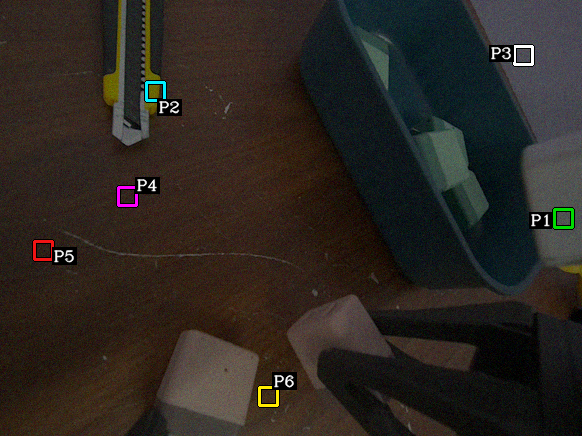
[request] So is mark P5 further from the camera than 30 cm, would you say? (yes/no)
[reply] no
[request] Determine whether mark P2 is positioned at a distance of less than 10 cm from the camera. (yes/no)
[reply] no
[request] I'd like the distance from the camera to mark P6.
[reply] 17.7 cm
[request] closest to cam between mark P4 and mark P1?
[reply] mark P1
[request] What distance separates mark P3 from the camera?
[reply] 49.8 cm
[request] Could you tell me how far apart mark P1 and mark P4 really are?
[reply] 18.0 cm
